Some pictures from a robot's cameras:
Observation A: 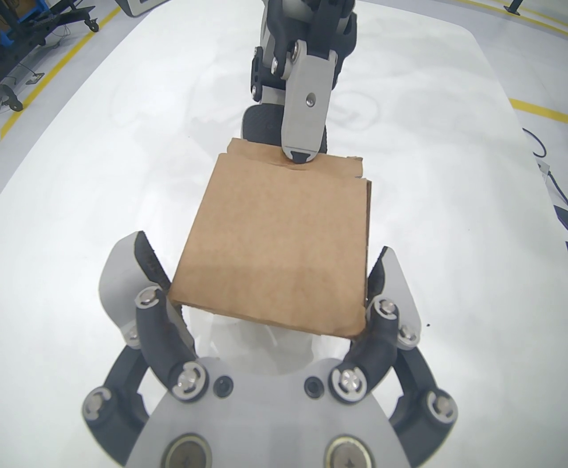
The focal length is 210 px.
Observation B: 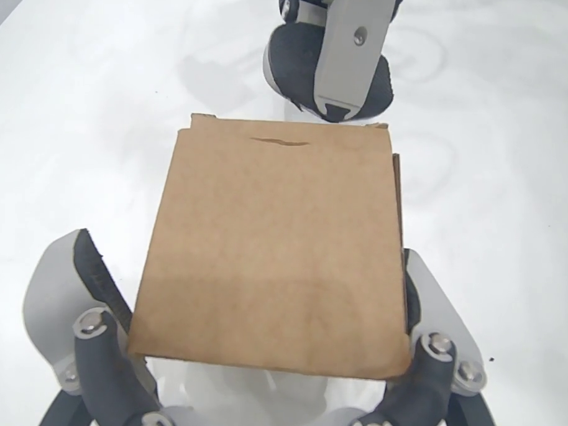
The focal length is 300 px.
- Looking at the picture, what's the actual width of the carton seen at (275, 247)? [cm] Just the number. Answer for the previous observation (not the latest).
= 8.5
